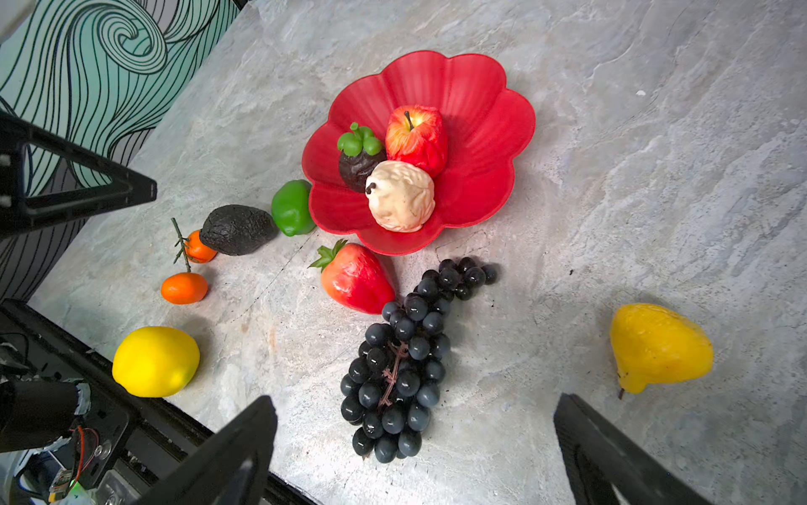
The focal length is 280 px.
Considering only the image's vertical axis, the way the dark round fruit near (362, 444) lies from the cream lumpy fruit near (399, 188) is down.
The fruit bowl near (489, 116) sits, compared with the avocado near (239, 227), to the right in the photo.
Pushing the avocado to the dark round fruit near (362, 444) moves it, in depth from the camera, closer
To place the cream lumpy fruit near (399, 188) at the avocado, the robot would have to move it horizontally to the left in the image.
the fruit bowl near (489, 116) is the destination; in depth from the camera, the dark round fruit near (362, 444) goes farther
